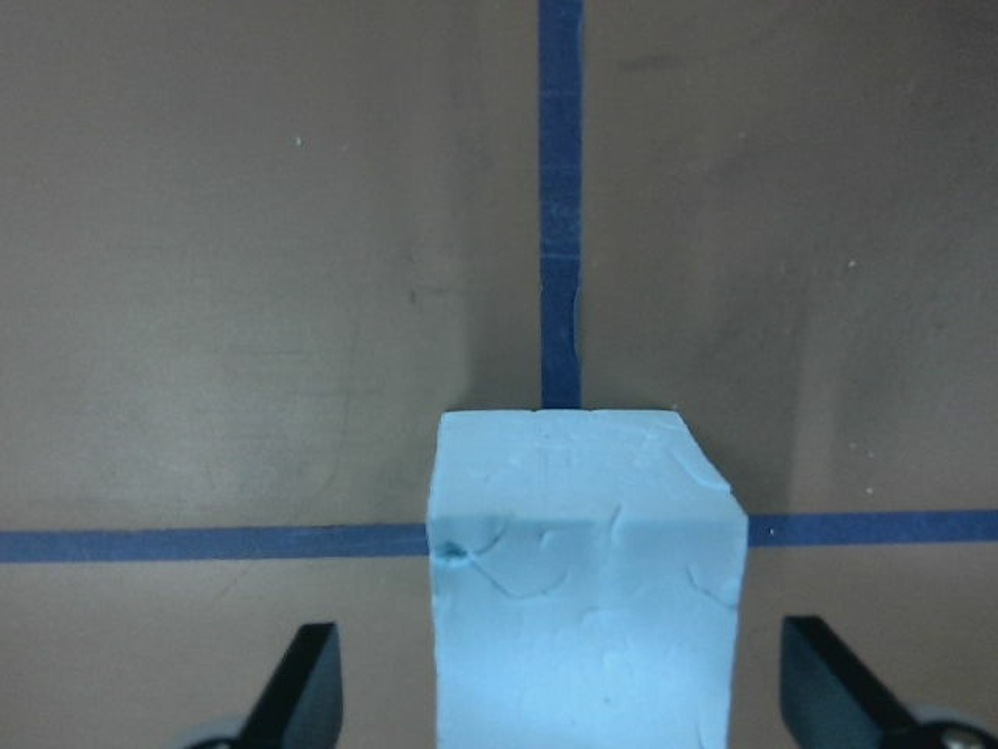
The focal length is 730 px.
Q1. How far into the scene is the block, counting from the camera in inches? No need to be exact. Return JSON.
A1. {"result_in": 5}

